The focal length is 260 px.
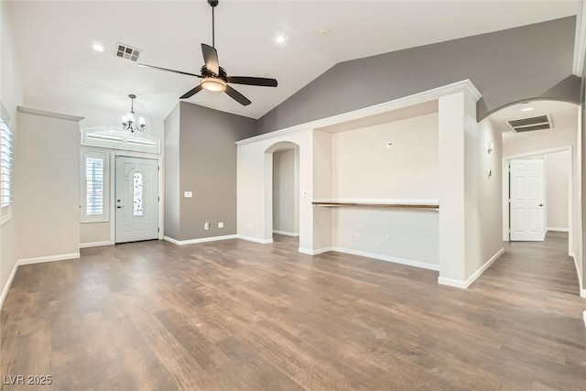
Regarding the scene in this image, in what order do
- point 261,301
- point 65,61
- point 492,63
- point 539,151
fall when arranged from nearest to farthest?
point 261,301 → point 492,63 → point 65,61 → point 539,151

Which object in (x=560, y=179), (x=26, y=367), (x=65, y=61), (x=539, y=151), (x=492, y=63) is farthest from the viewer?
(x=560, y=179)

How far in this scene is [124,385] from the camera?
1650 millimetres

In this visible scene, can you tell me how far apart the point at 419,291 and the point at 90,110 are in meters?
7.44

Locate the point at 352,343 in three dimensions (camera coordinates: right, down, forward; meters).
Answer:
(0.48, 1.21, 2.12)

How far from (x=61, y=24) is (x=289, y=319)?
15.7ft

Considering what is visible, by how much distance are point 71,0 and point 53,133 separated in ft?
8.25

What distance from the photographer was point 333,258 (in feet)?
16.1

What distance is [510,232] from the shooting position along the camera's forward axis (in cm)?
686

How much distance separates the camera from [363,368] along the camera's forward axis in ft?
5.98

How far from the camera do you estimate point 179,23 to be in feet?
12.1

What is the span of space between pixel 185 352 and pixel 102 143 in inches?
235

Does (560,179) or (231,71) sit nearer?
(231,71)

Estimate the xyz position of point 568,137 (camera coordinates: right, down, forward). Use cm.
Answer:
(573, -120, 540)

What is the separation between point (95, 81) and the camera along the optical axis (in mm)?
4949

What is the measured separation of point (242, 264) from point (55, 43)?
4.40 metres

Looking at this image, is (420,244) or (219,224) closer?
(420,244)

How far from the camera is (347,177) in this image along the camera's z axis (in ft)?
17.6

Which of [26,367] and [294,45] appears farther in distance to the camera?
[294,45]

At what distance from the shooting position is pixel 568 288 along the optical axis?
3338 mm

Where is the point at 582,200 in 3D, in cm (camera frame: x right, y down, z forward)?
(355, 7, 318)

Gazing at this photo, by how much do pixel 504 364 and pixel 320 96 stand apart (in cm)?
515

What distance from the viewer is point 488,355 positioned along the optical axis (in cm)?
196
